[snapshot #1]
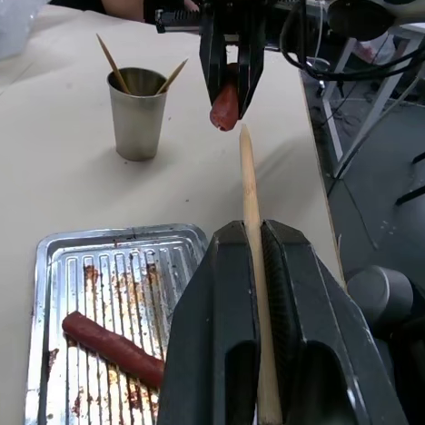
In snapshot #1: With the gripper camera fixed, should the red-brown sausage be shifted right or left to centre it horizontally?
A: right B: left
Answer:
A
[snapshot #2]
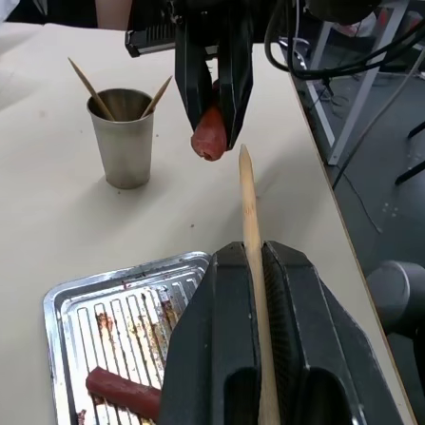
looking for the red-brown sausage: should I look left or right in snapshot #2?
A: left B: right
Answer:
A
